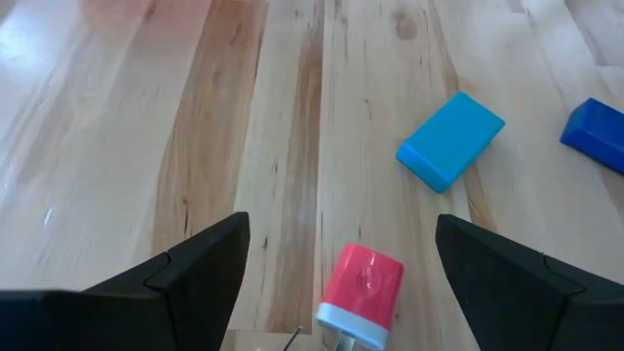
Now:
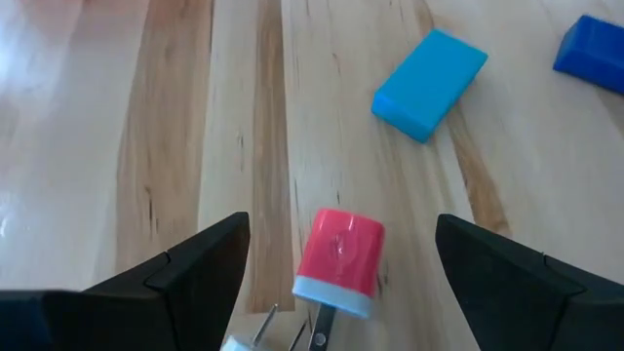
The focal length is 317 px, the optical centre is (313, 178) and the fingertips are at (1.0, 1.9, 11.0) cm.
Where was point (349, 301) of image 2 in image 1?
[368, 332]
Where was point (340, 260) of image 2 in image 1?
[364, 293]
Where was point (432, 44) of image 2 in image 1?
[456, 105]
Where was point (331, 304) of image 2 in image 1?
[351, 333]
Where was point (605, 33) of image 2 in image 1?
[609, 117]
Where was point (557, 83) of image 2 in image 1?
[563, 155]
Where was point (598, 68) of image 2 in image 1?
[600, 148]
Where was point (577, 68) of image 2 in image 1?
[582, 145]
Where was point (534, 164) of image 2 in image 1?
[539, 227]
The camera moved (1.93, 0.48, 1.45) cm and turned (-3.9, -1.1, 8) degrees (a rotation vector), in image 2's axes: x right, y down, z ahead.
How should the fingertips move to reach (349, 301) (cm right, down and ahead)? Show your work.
Same point in image 1: (368, 332)
Lens distortion: small
Without the rotation = (368, 332) rotated by (3.9, 1.1, -8) degrees = (392, 298)
Parallax in x = 392 - 349 = 43 px
Pixels from centre = 392 - 313 = 79 px
Depth = (focal length × move right - pixels from centre × move ahead) / parallax = (317 × 1.93 - 79 × 1.45) / 43 = (611.81 - 114.55) / 43 = 497.26 / 43 = 11.6 cm
Right of the camera = (x - centre x) × depth / focal length = (349 - 313) × 11.6 / 317 = 1.3 cm
Down from the camera = (y - centre y) × depth / focal length = (301 - 178) × 11.6 / 317 = 4.5 cm
From the fingertips = (right, down, depth) - fingertips = (1.3, 4.5, 11.6) - (1.0, 1.9, 11.0) = (0.3, 2.6, 0.6) cm
Between the fingers? no
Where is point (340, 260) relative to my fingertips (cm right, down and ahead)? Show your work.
Same point in image 1: (364, 293)
Lens distortion: small
Without the rotation = (364, 293) rotated by (3.9, 1.1, -8) degrees = (383, 261)
Parallax in x = 383 - 340 = 43 px
Pixels from centre = 383 - 313 = 70 px
Depth = (focal length × move right - pixels from centre × move ahead) / parallax = (317 × 1.93 - 70 × 1.45) / 43 = (611.81 - 101.5) / 43 = 510.31 / 43 = 11.9 cm
Right of the camera = (x - centre x) × depth / focal length = (340 - 313) × 11.9 / 317 = 1.0 cm
Down from the camera = (y - centre y) × depth / focal length = (260 - 178) × 11.9 / 317 = 3.1 cm
From the fingertips = (right, down, depth) - fingertips = (1.0, 3.1, 11.9) - (1.0, 1.9, 11.0) = (0.0, 1.2, 0.9) cm
Between the fingers? maybe
